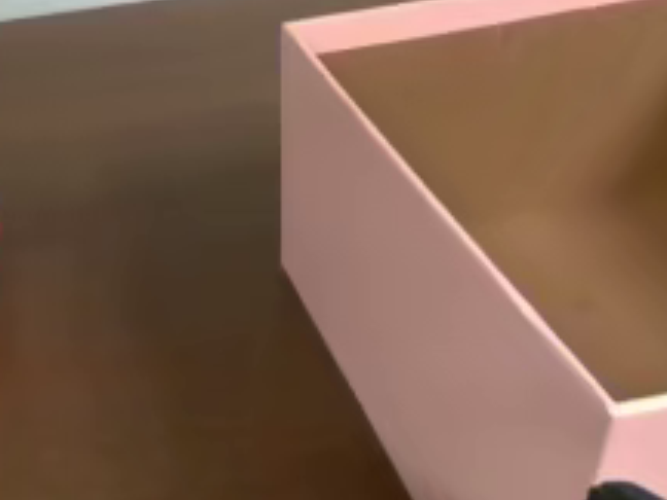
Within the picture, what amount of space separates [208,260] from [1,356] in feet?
0.304

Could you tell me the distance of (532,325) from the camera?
0.228 meters

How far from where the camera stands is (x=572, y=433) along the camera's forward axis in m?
0.225

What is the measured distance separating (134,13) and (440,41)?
0.288 meters

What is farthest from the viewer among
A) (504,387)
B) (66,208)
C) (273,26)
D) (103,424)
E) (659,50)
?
(273,26)

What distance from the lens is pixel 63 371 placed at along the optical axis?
0.352 m

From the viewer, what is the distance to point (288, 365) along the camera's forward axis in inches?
14.21

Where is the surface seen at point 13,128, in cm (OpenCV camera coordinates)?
(-16.1, -6.1, 48.6)

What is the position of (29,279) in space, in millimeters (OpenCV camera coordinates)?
(-123, 12, 393)

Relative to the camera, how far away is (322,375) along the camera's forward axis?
357 mm

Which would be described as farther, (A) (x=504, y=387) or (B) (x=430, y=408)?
(B) (x=430, y=408)

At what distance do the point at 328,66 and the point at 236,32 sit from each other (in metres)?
0.237

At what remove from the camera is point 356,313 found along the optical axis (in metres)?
0.334

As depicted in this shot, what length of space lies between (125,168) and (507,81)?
6.95 inches

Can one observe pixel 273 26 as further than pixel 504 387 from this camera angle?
Yes

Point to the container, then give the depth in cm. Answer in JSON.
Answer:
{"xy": [443, 405], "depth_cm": 28.1}

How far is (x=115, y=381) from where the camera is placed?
351 millimetres

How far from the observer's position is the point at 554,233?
419 millimetres
